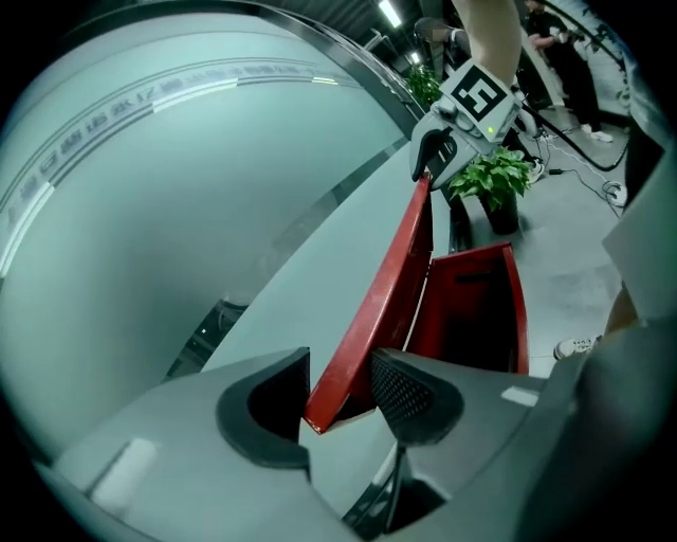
* **pixel x=349, y=296 range from camera:** 0.35 m
* **deeper object, pixel x=483, y=223 vs pixel x=256, y=344:** Pixel x=483, y=223
* **farther one between pixel x=233, y=229 and pixel x=275, y=156:** Pixel x=275, y=156
* **range to pixel x=250, y=255:** 0.23 m
